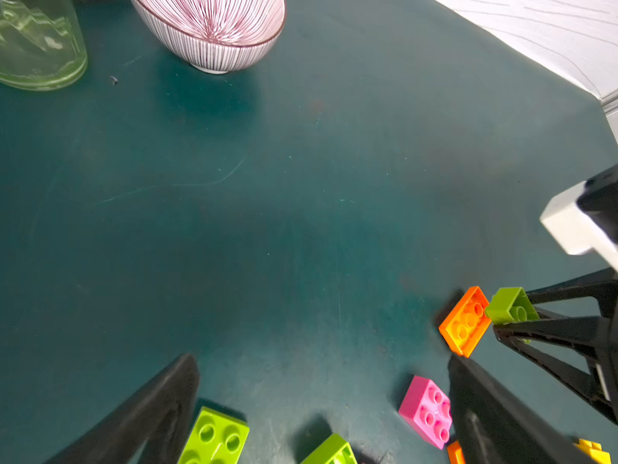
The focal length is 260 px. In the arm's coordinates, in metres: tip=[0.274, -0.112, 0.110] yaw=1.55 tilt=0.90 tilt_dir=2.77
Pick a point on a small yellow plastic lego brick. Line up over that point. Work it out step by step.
Small yellow plastic lego brick: pixel (592, 448)
Going straight down, the gripper lands at: (269, 352)
Offset right in the image: about 0.329 m
Offset up in the image: about -0.092 m
Image right, in the arm's axes = (cos(yaw), sin(yaw)) = (cos(1.55), sin(1.55)) = (0.021, 1.000)
Image up, in the arm's axes = (-sin(yaw), cos(yaw)) = (-1.000, 0.021)
Move = offset right * image right + offset up * image up = 0.329 * (0.021, 1.000) + (-0.092) * (-1.000, 0.021) = (0.099, 0.327) m
Target = tip + move = (0.274, -0.112) + (0.099, 0.327) = (0.373, 0.215) m
Length of the move = sqrt(0.099^2 + 0.327^2) = 0.342 m
Lined up to begin with (within 0.02 m)? 0.342 >= 0.02, so no
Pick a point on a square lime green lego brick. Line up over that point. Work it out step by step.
Square lime green lego brick: pixel (216, 440)
Going straight down, the gripper lands at: (269, 352)
Offset right in the image: about -0.028 m
Offset up in the image: about -0.043 m
Image right, in the arm's axes = (cos(yaw), sin(yaw)) = (cos(1.55), sin(1.55)) = (0.021, 1.000)
Image up, in the arm's axes = (-sin(yaw), cos(yaw)) = (-1.000, 0.021)
Move = offset right * image right + offset up * image up = -0.028 * (0.021, 1.000) + (-0.043) * (-1.000, 0.021) = (0.042, -0.029) m
Target = tip + move = (0.274, -0.112) + (0.042, -0.029) = (0.316, -0.141) m
Length of the move = sqrt(0.042^2 + (-0.029)^2) = 0.051 m
Lined up to begin with (within 0.02 m)? 0.051 >= 0.02, so no
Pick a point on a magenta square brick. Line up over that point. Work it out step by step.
Magenta square brick: pixel (425, 406)
Going straight down, the gripper lands at: (269, 352)
Offset right in the image: about 0.118 m
Offset up in the image: about -0.038 m
Image right, in the arm's axes = (cos(yaw), sin(yaw)) = (cos(1.55), sin(1.55)) = (0.021, 1.000)
Image up, in the arm's axes = (-sin(yaw), cos(yaw)) = (-1.000, 0.021)
Move = offset right * image right + offset up * image up = 0.118 * (0.021, 1.000) + (-0.038) * (-1.000, 0.021) = (0.040, 0.117) m
Target = tip + move = (0.274, -0.112) + (0.040, 0.117) = (0.314, 0.005) m
Length of the move = sqrt(0.040^2 + 0.117^2) = 0.124 m
Lined up to begin with (within 0.02 m)? 0.124 >= 0.02, so no
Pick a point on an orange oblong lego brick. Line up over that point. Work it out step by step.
Orange oblong lego brick: pixel (466, 323)
Going straight down, the gripper lands at: (269, 352)
Offset right in the image: about 0.179 m
Offset up in the image: about 0.019 m
Image right, in the arm's axes = (cos(yaw), sin(yaw)) = (cos(1.55), sin(1.55)) = (0.021, 1.000)
Image up, in the arm's axes = (-sin(yaw), cos(yaw)) = (-1.000, 0.021)
Move = offset right * image right + offset up * image up = 0.179 * (0.021, 1.000) + 0.019 * (-1.000, 0.021) = (-0.015, 0.179) m
Target = tip + move = (0.274, -0.112) + (-0.015, 0.179) = (0.259, 0.067) m
Length of the move = sqrt((-0.015)^2 + 0.179^2) = 0.180 m
Lined up to begin with (within 0.02 m)? 0.180 >= 0.02, so no
